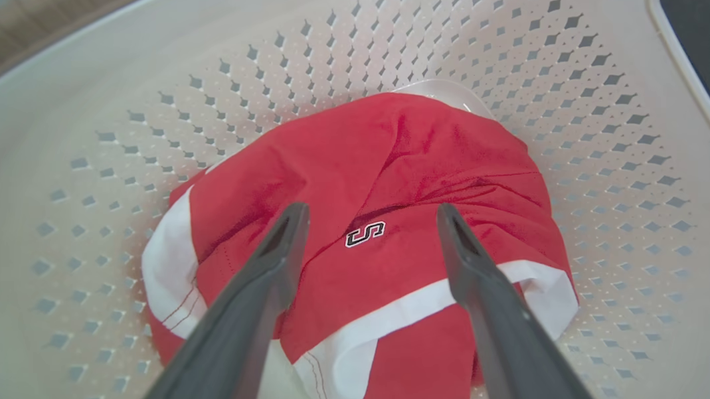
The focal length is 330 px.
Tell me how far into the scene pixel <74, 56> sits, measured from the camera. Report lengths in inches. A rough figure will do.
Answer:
4 in
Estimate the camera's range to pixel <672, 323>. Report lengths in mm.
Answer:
137 mm
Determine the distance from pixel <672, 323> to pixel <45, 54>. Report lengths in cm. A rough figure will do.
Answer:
26 cm
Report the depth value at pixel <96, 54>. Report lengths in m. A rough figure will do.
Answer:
0.10 m
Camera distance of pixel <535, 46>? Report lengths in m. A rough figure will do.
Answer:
0.18 m
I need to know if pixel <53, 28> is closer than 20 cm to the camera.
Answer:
yes
